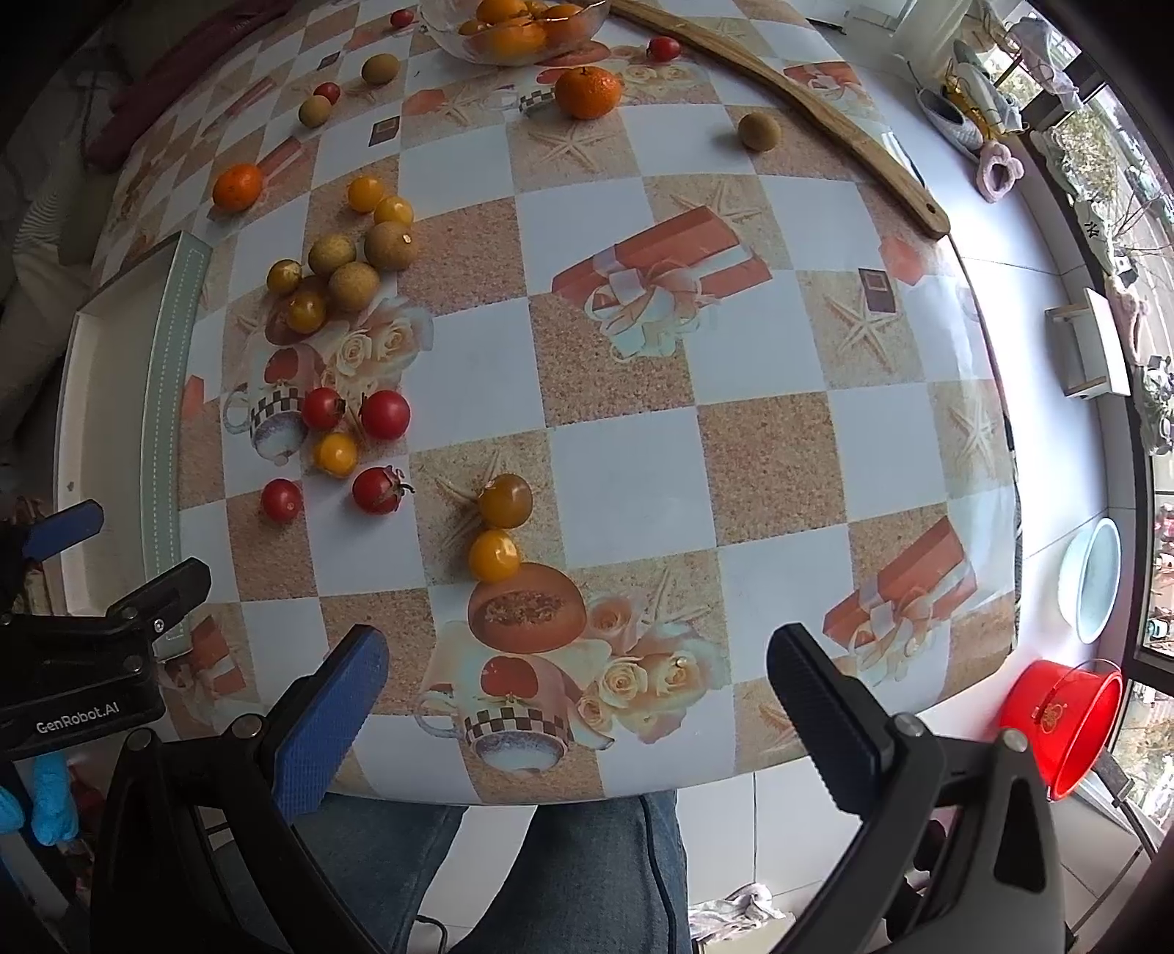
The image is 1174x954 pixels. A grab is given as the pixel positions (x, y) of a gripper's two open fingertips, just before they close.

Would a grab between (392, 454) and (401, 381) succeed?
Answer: Yes

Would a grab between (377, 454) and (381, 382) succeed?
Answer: Yes

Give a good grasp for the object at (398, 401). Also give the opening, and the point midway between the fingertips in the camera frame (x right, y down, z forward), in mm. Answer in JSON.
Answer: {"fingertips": [[354, 404], [431, 425]], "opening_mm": 45, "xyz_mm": [-87, -40, 196]}

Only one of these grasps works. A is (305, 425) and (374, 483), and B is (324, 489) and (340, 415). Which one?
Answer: B

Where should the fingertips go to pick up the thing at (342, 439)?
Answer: [[326, 490], [351, 414]]

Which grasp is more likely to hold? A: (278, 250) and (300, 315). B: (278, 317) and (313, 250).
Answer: B

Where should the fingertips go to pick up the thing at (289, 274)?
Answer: [[286, 311], [293, 255]]

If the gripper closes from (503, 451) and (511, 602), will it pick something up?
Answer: Yes

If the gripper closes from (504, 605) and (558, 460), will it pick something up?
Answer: No

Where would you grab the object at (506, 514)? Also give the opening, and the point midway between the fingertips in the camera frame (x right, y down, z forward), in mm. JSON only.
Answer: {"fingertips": [[458, 515], [554, 539]], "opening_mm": 44, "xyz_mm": [-31, 12, 193]}

